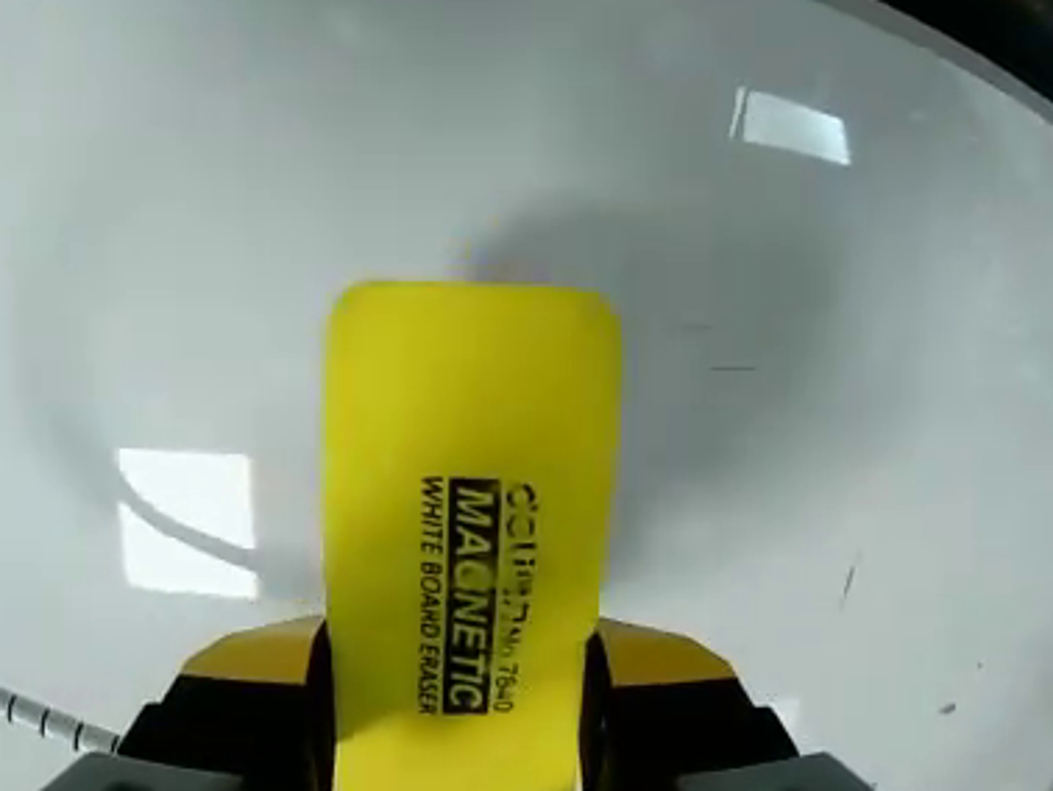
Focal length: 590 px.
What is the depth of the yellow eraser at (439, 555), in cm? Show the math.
True size ~ 4.5 cm
Opposite edges: (321, 555), (605, 555)
Size in pixels = 605 - 321 = 284 px
Depth = focal length * true size / size in pixels = 590 * 4.5 / 284 = 9.3 cm
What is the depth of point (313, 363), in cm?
16.8
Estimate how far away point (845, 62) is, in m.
0.17
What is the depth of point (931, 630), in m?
0.18
